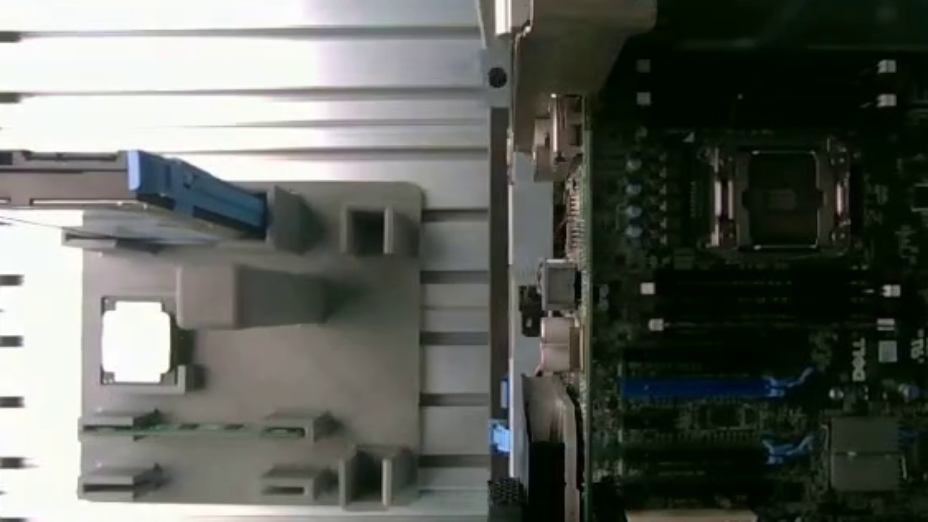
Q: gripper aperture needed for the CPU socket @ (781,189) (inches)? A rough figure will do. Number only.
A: 3
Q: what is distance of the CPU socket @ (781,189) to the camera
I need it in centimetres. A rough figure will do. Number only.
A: 40
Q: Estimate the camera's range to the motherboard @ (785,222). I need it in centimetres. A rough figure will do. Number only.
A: 40
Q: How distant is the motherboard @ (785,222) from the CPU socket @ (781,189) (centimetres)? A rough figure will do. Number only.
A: 2
